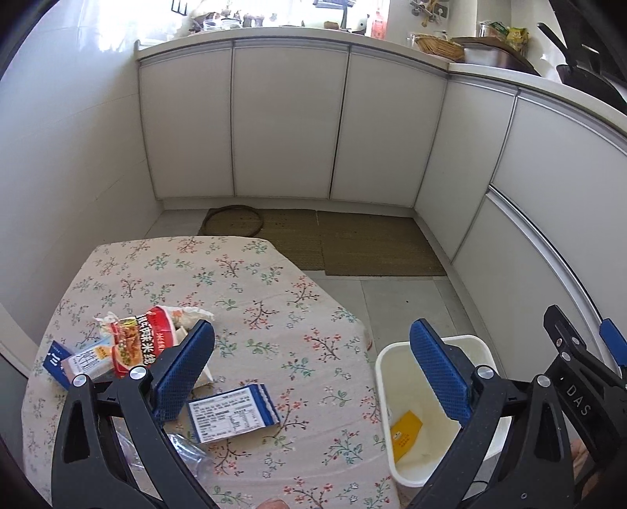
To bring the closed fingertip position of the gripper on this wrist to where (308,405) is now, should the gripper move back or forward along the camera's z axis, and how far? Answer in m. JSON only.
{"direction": "forward", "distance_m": 0.128}

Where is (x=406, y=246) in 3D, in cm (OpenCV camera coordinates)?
(38.5, -3.9, 95.5)

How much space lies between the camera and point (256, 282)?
40.3 centimetres

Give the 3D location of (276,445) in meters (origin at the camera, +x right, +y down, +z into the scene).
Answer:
(-0.043, 0.221, 0.216)

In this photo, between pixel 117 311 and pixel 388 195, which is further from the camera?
pixel 388 195

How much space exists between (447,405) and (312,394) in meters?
0.24

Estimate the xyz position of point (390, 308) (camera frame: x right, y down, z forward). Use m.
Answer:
(0.241, 0.163, 0.716)

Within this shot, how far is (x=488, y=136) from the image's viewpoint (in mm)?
518

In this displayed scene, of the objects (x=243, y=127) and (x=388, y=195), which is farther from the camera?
(x=388, y=195)

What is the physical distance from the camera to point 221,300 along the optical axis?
0.36 m

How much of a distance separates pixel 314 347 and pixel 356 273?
0.52 meters

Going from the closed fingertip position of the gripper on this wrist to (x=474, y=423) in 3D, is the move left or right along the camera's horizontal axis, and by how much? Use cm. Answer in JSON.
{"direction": "right", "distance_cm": 4.3}

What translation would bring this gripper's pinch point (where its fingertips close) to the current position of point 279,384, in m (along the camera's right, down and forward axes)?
(-0.043, 0.130, 0.147)

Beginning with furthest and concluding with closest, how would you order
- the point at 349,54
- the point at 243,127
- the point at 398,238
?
the point at 398,238 → the point at 243,127 → the point at 349,54

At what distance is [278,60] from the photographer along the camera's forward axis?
2.019ft

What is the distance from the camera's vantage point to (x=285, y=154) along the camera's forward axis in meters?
0.86

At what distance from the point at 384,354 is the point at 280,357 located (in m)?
0.15

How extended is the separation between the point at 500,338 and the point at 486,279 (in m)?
0.18

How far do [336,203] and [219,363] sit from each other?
882mm

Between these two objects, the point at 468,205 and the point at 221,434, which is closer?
the point at 221,434

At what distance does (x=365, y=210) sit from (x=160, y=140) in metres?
0.95

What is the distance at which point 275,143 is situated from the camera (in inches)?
32.67

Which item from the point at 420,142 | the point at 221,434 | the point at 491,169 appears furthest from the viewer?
the point at 420,142

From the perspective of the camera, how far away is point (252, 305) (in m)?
0.37

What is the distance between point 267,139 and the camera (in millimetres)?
815

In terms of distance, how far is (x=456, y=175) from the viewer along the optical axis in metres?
0.71

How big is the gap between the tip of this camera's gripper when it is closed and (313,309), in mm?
261
